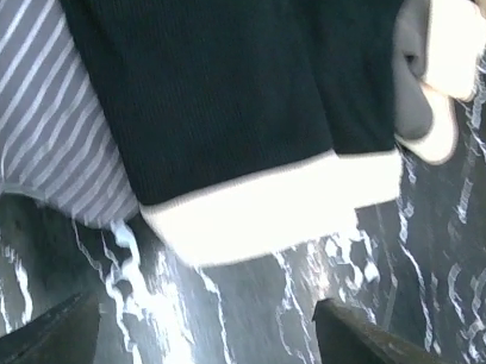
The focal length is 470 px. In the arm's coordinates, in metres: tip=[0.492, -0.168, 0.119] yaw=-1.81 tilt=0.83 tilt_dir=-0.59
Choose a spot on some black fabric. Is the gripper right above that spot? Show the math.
Black fabric: pixel (238, 63)
Where the gripper would land: (144, 261)
Gap right in the image: about 0.026 m
Gap up in the image: about 0.088 m
Image right, in the arm's axes = (cos(yaw), sin(yaw)) = (cos(-1.81), sin(-1.81)) = (-0.237, -0.972)
Image up, in the arm's axes = (-sin(yaw), cos(yaw)) = (0.972, -0.237)
Move = gap right * image right + gap up * image up = 0.026 * (-0.237, -0.972) + 0.088 * (0.972, -0.237) = (0.079, -0.046) m
New position = tip + move = (0.492, -0.168) + (0.079, -0.046) = (0.571, -0.214) m
Length of the move = sqrt(0.079^2 + (-0.046)^2) = 0.091 m
Lined up (within 0.02 m)? 0.091 >= 0.02, so no
